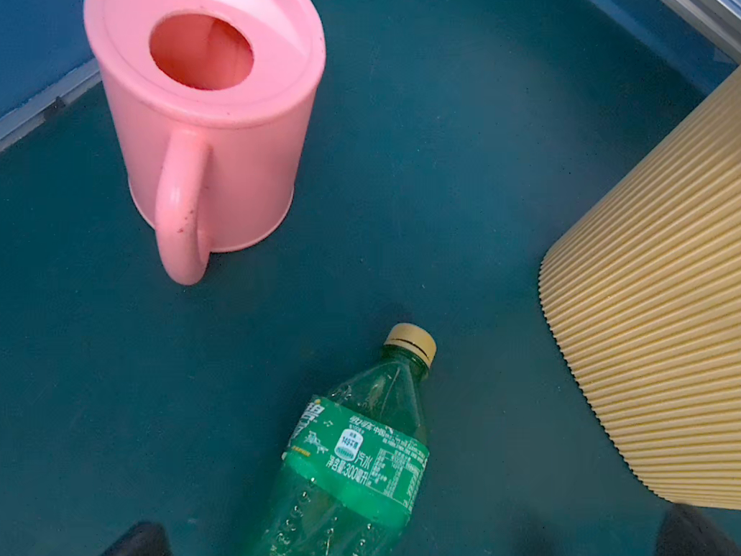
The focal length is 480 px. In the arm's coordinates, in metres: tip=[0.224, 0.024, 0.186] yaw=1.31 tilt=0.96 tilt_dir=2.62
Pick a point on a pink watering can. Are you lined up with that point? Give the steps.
Pink watering can: at (210, 120)
Where the gripper would land, going straight down: (289, 517)
Gap right in the picture ~ -0.055 m
Gap up in the picture ~ 0.127 m
Picture right, in the arm's axes = (cos(yaw), sin(yaw)) = (cos(1.31), sin(1.31)) = (0.258, 0.966)
Picture up, in the arm's axes = (-sin(yaw), cos(yaw)) = (-0.966, 0.258)
Move = gap right * picture right + gap up * picture up = -0.055 * (0.258, 0.966) + 0.127 * (-0.966, 0.258) = (-0.137, -0.020) m
New position = tip + move = (0.224, 0.024) + (-0.137, -0.020) = (0.087, 0.004) m
Length of the move = sqrt((-0.137)**2 + (-0.020)**2) = 0.138 m
Lined up (within 0.02 m)? 0.138 >= 0.02, so no
